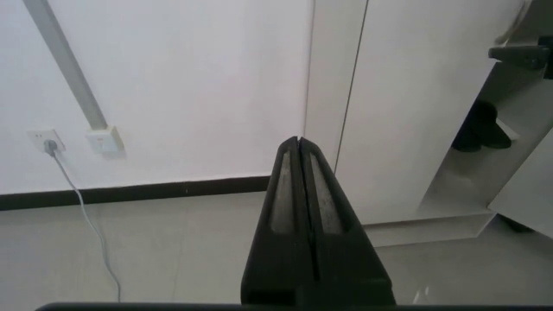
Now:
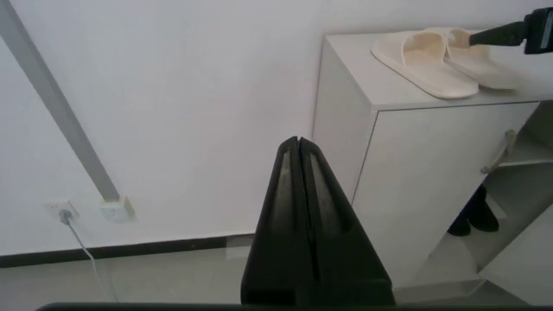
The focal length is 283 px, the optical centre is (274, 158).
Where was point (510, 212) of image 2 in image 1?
[522, 128]
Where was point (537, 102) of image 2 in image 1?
out of view
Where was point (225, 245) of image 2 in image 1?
[220, 191]
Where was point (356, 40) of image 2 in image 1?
out of view
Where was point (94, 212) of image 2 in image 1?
[82, 145]
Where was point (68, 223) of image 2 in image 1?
[54, 155]
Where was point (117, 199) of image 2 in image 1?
[104, 127]
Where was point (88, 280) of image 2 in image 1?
[77, 224]
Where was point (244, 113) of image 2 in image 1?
[236, 21]
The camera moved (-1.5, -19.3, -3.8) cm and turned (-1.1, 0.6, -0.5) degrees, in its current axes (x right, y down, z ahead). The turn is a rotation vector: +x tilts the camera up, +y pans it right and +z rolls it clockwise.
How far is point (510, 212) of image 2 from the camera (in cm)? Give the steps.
Match in image 1: (522, 128)
Lens distortion: small
Corrected for the turn = (522, 128) rotated by (1.1, -0.6, 0.5) degrees = (518, 125)
Shift in y = 125 - 212 = -87 px
Pixels from centre = 125 - 158 = -33 px
Depth = (focal length · move down - pixels from centre · move ahead) / shift = (283 · (-19.3) - (-33) · (-3.8)) / (-87) = (-5461.9 - 125.4) / (-87) = -5587.3 / (-87) = 64.2 cm
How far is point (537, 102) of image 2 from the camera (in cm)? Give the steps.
Match in image 1: out of view, so can't triangulate
Estimated depth ≈ 35.9 cm
